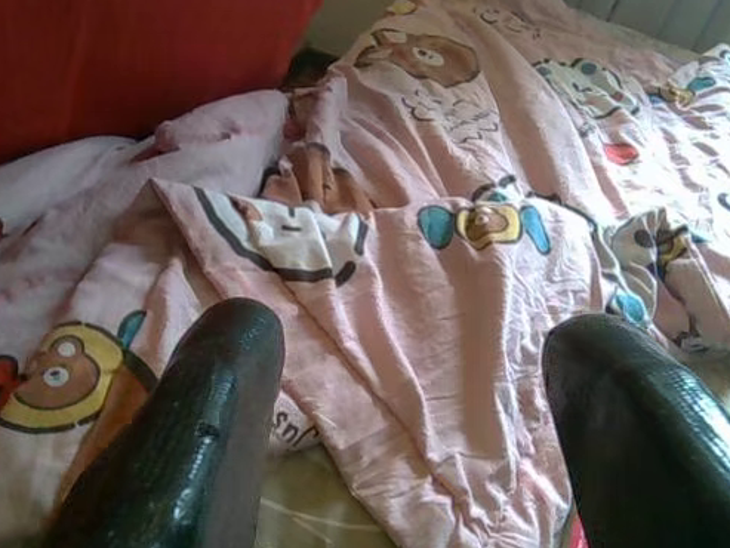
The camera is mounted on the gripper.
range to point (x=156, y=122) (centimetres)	63.2
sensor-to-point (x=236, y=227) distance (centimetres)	48.7
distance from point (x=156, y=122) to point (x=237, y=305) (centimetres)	58.9
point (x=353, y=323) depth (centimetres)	47.3
